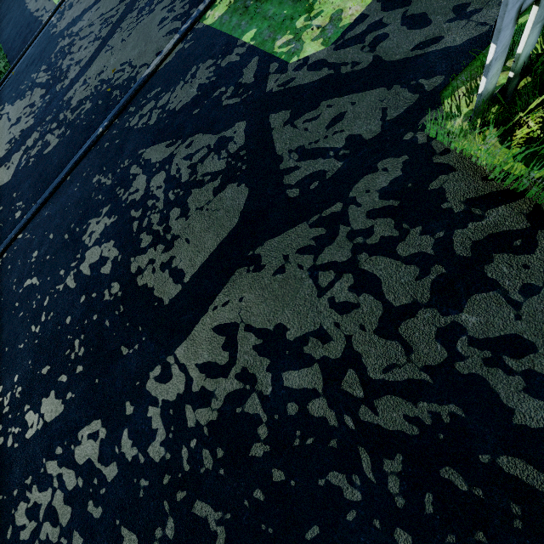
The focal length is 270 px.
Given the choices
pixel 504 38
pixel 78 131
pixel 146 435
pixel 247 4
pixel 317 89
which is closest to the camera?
pixel 504 38

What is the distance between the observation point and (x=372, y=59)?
2.37 m

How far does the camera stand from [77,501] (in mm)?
2396

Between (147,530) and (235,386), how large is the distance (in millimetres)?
1231

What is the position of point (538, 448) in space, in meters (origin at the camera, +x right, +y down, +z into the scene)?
(1.22, 0.81, 1.25)

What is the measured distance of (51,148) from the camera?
17.1 ft

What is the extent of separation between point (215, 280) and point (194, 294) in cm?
26

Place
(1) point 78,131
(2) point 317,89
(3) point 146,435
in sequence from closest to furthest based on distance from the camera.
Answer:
(3) point 146,435
(2) point 317,89
(1) point 78,131

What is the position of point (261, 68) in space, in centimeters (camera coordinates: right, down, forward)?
(-12, -225, 301)

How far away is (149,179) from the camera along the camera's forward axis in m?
3.36

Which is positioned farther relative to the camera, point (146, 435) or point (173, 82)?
point (173, 82)

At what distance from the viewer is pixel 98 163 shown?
4180 mm

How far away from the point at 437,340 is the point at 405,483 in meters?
0.77

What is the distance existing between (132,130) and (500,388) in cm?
492

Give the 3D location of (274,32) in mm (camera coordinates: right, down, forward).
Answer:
(34, -2735, 3109)

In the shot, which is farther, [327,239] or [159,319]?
[159,319]

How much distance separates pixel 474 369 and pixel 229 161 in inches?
103

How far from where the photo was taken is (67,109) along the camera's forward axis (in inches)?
212

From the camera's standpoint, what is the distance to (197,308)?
2443mm

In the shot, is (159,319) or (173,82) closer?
(159,319)

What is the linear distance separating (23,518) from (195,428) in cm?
226

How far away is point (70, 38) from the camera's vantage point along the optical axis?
649 cm

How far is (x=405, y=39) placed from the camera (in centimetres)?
228
